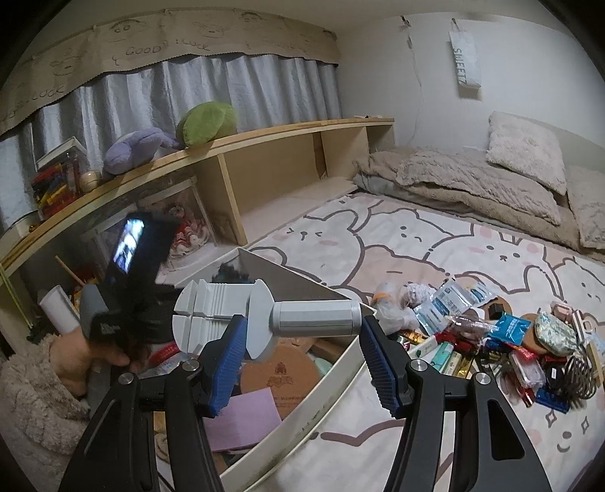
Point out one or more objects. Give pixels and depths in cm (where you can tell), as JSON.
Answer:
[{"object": "white box", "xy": [333, 363]}, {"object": "round cork coaster", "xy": [280, 374], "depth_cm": 25.3}]

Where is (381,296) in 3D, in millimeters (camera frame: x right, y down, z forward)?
(123, 57, 356)

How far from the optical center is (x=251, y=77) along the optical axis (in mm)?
745

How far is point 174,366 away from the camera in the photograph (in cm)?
27.7

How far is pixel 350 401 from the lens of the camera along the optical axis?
26.2 cm

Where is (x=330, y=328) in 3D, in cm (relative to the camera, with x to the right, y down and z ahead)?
(1.3, 3.3, 11.1)

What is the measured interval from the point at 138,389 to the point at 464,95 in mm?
1338

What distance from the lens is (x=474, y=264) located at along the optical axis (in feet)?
1.49

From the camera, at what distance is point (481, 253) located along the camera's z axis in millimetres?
481

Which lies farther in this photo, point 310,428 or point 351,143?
point 351,143

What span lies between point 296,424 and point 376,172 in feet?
2.90

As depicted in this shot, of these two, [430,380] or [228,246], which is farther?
[228,246]

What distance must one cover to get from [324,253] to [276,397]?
387mm

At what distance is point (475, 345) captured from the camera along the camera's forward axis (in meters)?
0.28

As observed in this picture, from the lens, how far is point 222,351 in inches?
3.22

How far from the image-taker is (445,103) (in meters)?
0.80

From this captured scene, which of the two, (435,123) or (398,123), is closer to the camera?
(435,123)

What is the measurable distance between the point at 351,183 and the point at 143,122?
0.85 meters
